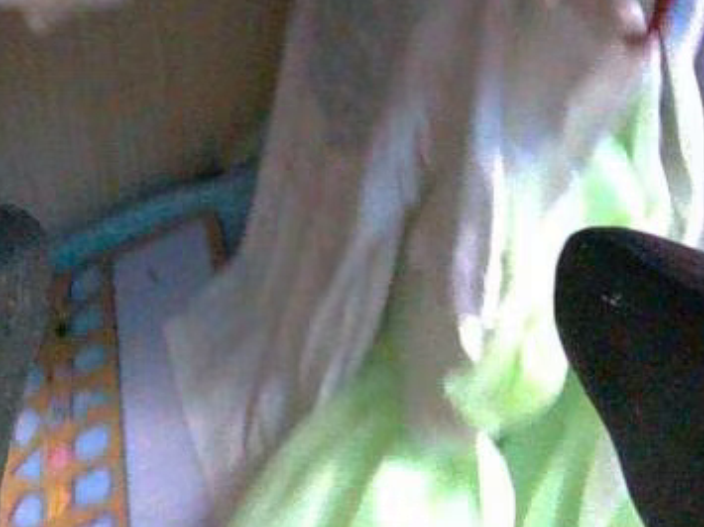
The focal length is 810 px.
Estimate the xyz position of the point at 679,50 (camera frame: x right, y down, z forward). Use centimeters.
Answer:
(11.6, -7.7, 29.8)

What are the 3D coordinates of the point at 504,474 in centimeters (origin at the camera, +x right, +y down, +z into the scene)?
(6.3, 8.8, 35.9)

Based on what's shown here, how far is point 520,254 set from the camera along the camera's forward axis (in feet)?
1.045

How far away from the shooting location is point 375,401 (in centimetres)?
39.2

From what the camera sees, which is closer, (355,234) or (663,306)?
(663,306)

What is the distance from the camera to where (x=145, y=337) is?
2.116ft

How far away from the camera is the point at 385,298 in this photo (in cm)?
38.8

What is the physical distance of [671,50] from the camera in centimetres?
29.9

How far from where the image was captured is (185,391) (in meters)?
0.597

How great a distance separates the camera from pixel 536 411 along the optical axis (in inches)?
13.28

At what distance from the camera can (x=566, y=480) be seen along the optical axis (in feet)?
1.190

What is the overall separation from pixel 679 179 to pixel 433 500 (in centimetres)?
16.8

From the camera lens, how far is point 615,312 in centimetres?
9.5

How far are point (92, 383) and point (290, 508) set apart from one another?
285 millimetres

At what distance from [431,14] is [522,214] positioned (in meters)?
0.106

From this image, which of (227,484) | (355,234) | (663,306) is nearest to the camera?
(663,306)

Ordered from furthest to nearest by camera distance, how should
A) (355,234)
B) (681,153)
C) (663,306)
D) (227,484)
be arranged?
1. (227,484)
2. (355,234)
3. (681,153)
4. (663,306)

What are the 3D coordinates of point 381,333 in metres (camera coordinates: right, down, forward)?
(0.014, 0.034, 0.404)

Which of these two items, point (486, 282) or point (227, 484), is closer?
point (486, 282)

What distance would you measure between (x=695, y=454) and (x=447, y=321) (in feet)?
0.842

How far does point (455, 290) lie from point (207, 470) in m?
0.289

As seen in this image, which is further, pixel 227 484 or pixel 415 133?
pixel 227 484
